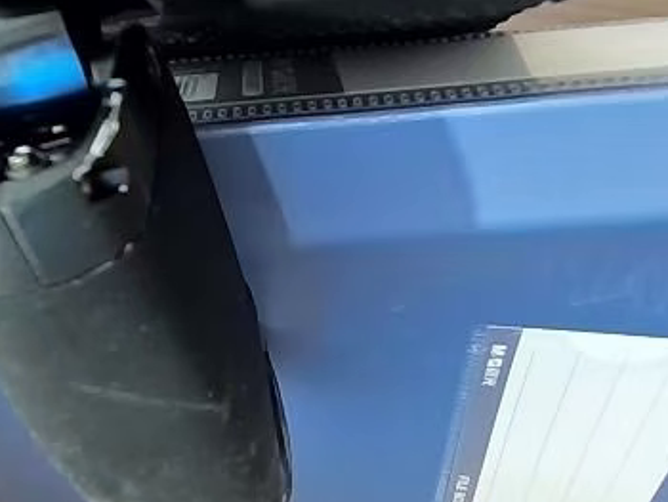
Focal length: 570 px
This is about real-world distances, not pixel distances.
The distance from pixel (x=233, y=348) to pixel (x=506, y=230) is 39 mm.
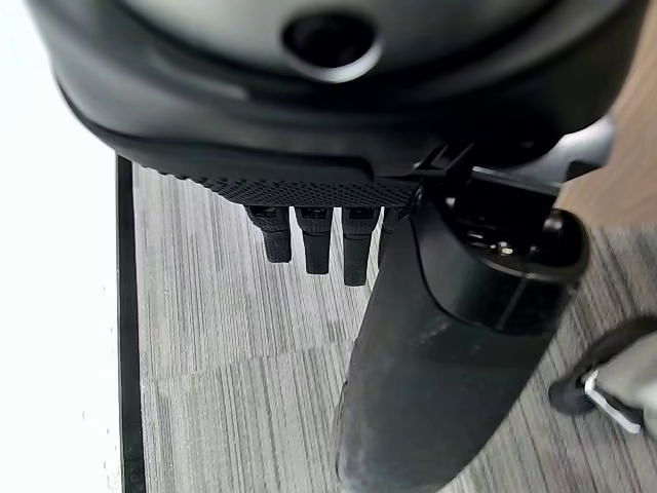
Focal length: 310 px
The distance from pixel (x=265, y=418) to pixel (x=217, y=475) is 112 mm.
